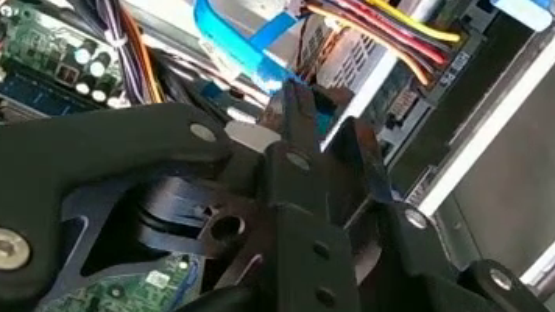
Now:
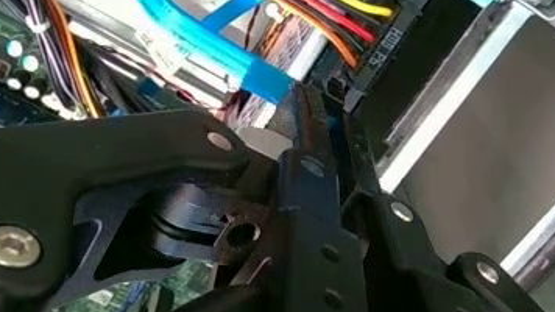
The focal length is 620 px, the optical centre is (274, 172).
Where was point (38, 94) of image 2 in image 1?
[104, 97]
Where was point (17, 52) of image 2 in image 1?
[84, 59]
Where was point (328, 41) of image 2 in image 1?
[400, 61]
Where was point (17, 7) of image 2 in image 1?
[97, 23]
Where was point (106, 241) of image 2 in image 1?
on the gripper
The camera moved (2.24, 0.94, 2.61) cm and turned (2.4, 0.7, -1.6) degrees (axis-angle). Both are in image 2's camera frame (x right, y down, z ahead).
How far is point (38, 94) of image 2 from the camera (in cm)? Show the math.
Same point in image 1: (104, 97)
Lens distortion: small
With the camera's turn undone = (104, 97) rotated by (-2.4, -0.7, 1.6) degrees = (98, 118)
Shift in x = 98 - 38 = 60 px
Pixels from centre = 98 - 274 = -176 px
Depth = (focal length · move right - pixels from centre · move ahead) / shift = (620 · 2.24 - (-176) · 2.61) / 60 = (1388.8 - (-459.36)) / 60 = 1848.16 / 60 = 30.8 cm
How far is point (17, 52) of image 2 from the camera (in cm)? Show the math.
Same point in image 1: (84, 59)
Lens distortion: small
With the camera's turn undone = (84, 59) rotated by (-2.4, -0.7, 1.6) degrees = (80, 80)
Shift in x = 80 - 17 = 63 px
Pixels from centre = 80 - 274 = -194 px
Depth = (focal length · move right - pixels from centre · move ahead) / shift = (620 · 2.24 - (-194) · 2.61) / 63 = (1388.8 - (-506.34)) / 63 = 1895.14 / 63 = 30.1 cm
